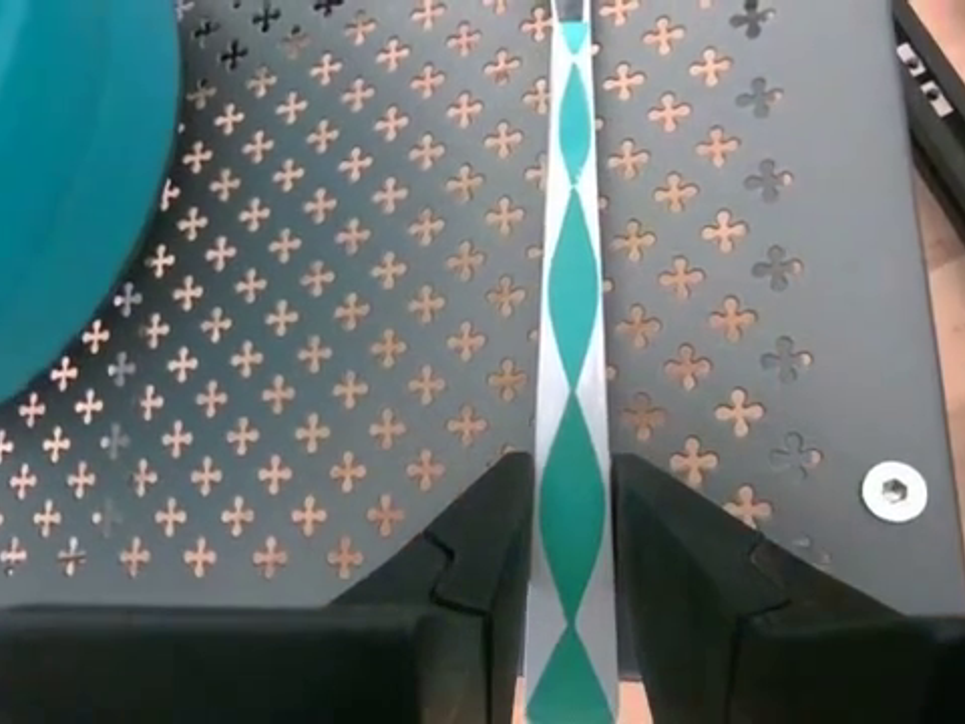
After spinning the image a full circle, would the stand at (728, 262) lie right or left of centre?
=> right
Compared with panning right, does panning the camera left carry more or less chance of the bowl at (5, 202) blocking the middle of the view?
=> more
